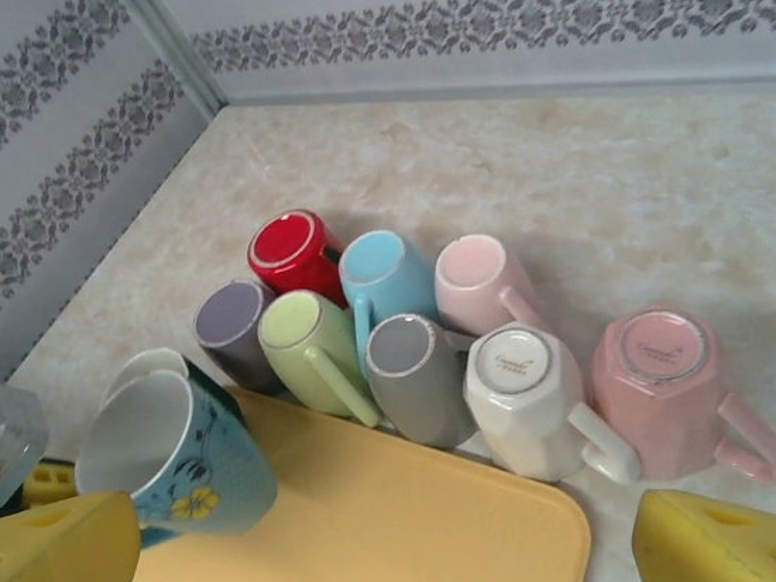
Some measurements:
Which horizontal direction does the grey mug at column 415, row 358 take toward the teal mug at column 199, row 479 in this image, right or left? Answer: Left.
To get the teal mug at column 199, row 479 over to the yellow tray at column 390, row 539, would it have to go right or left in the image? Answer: Right.
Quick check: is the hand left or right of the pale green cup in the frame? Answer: Right.
